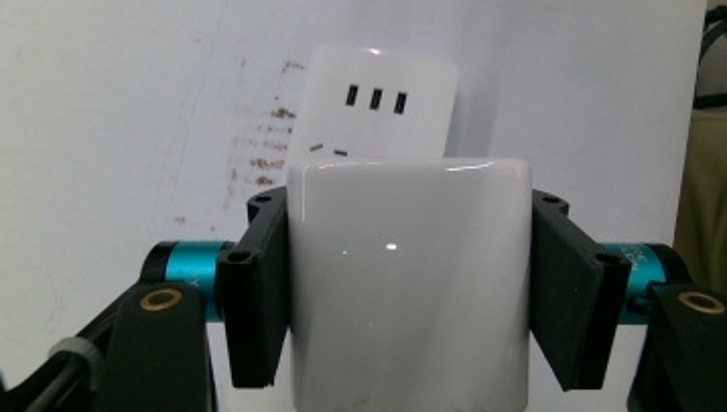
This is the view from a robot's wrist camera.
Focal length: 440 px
> Is pixel (673, 37) nearer than 50 centimetres to the camera or not?
A) Yes
B) No
A) Yes
> Camera distance of the white plug adapter at pixel (407, 285)?
A) 19 centimetres
B) 7 centimetres
C) 12 centimetres
D) 5 centimetres
B) 7 centimetres
> How much larger is the depth of pixel (701, 78) than that of pixel (232, 234)?
A) 15 centimetres
B) 24 centimetres
C) 39 centimetres
D) 64 centimetres
D) 64 centimetres
> Measure the white plug adapter at pixel (407, 285) to pixel (392, 130), straight line.
A) 18 centimetres
B) 39 centimetres
A) 18 centimetres
> Which is closer to where the photo was taken from, pixel (108, 195) or pixel (392, 130)?
A) pixel (392, 130)
B) pixel (108, 195)
A) pixel (392, 130)
> Let me check the distance from pixel (673, 37) to pixel (535, 41).
A) 32 centimetres
B) 63 centimetres
C) 8 centimetres
D) 16 centimetres
C) 8 centimetres
> Is pixel (565, 116) nearer than 10 centimetres to the camera or not?
A) Yes
B) No
B) No
> What's the depth to pixel (535, 41)?
A) 13 centimetres
B) 27 centimetres
B) 27 centimetres
